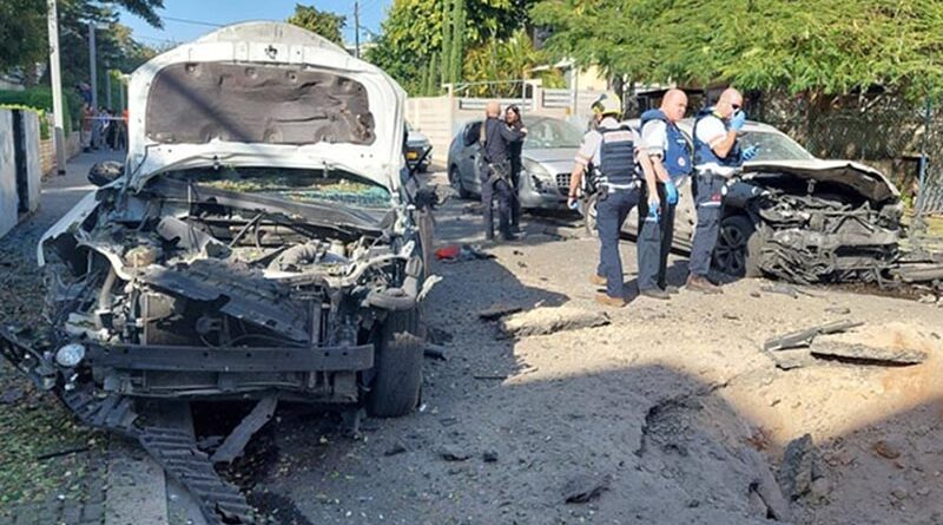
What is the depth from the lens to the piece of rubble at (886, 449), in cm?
537.1
